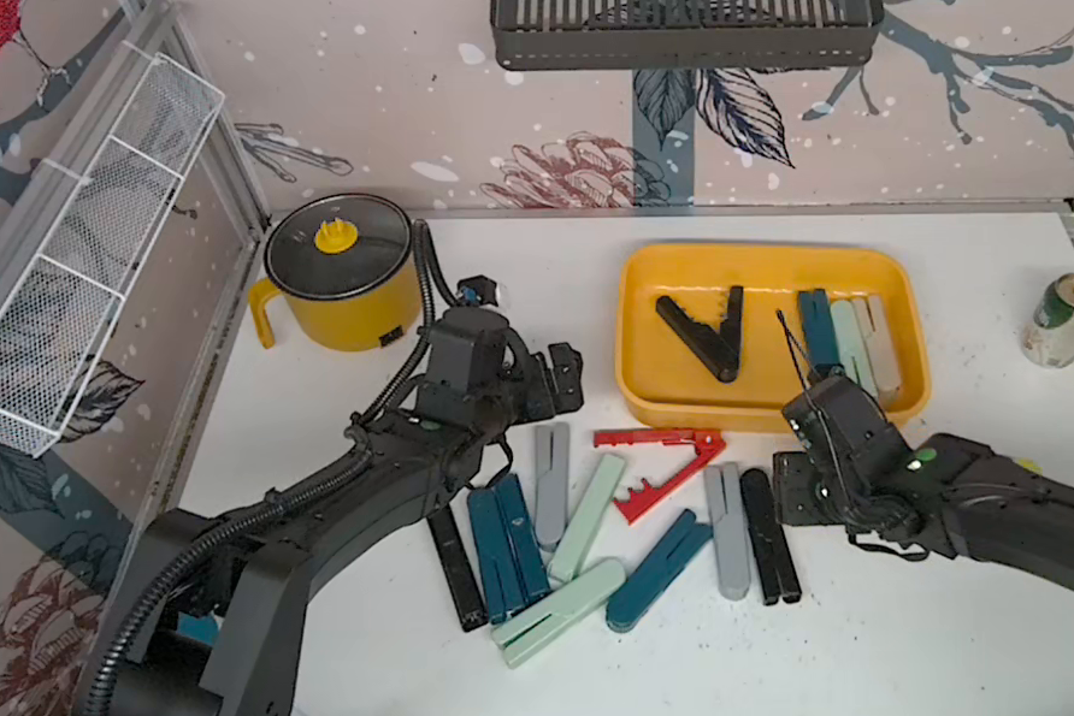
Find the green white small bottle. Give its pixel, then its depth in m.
(1069, 308), 0.987 m
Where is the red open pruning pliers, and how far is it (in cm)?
(639, 502), 94.2 cm
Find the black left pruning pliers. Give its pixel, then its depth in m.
(470, 610), 0.858 m
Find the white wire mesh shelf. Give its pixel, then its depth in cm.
(31, 360), 80.9 cm
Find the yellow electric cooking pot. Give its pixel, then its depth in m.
(342, 265), 1.015 m
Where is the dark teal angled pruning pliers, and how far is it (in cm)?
(683, 543), 90.2 cm
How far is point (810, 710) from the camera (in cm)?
82.6
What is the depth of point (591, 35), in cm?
106.4
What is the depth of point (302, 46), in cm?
107.8
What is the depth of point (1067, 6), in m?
1.039
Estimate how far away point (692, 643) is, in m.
0.855
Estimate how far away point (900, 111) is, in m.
1.164
